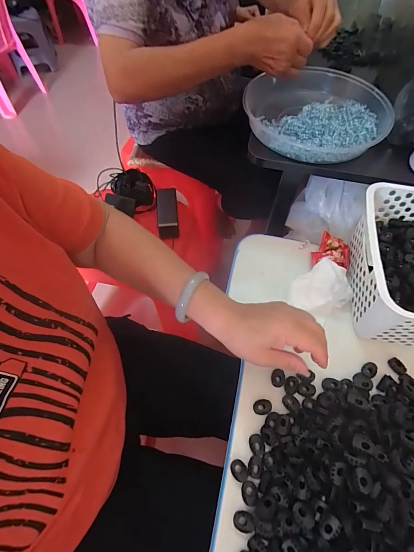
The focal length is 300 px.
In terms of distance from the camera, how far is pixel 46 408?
0.273m

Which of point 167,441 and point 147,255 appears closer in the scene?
point 147,255

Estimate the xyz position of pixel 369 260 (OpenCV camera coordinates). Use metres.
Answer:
(0.197, -0.019, 0.359)

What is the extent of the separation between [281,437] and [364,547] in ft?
0.351

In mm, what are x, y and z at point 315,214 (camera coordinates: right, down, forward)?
(201, -113, 544)

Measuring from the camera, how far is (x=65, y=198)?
34.2cm

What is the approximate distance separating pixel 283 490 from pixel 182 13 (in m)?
0.858

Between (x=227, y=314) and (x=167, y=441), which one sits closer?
(x=227, y=314)

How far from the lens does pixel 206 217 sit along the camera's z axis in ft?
3.435

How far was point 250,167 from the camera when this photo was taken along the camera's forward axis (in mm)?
795

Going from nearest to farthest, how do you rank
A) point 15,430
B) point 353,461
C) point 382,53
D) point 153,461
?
point 15,430 → point 353,461 → point 153,461 → point 382,53

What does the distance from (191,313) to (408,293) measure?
0.889 feet

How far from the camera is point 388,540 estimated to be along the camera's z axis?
263mm

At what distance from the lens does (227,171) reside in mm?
818

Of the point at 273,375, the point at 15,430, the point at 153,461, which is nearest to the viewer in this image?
the point at 15,430

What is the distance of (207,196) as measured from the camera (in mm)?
1006

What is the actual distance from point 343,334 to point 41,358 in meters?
0.381

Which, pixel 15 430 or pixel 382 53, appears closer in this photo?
pixel 15 430

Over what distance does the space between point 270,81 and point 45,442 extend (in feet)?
2.228

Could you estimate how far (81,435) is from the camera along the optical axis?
301 mm

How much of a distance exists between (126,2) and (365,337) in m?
0.663

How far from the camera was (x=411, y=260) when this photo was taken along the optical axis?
39.2cm

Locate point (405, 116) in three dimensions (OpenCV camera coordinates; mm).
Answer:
(324, -260, 481)
